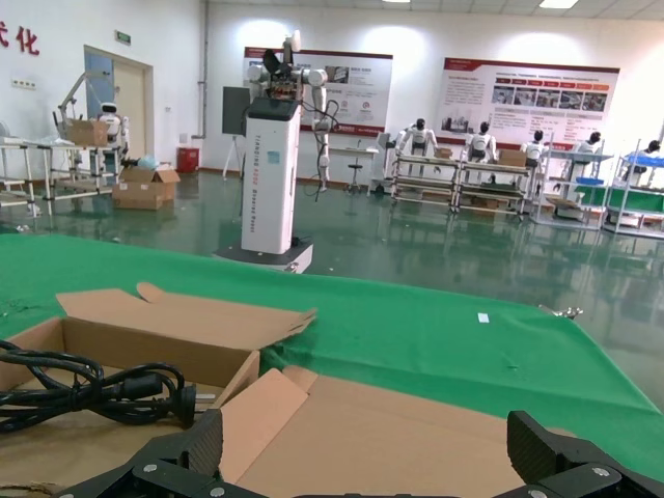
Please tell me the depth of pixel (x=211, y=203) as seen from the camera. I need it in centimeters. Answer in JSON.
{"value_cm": 528}
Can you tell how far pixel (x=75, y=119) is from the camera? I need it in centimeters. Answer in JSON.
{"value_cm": 479}
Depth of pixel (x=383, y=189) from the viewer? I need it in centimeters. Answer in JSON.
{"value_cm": 658}
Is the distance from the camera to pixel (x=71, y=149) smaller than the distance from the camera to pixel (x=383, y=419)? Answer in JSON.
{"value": false}
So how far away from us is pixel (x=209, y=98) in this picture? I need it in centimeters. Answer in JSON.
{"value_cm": 699}
